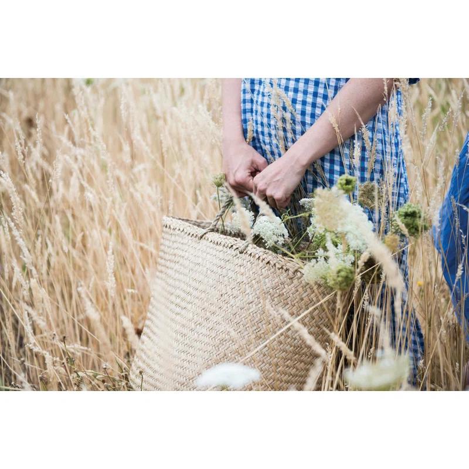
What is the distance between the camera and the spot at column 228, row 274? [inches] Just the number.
60.3

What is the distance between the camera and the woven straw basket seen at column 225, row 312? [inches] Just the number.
60.1

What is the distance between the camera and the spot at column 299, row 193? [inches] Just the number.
64.5

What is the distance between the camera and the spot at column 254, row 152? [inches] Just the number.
64.1

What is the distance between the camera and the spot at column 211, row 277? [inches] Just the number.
61.2

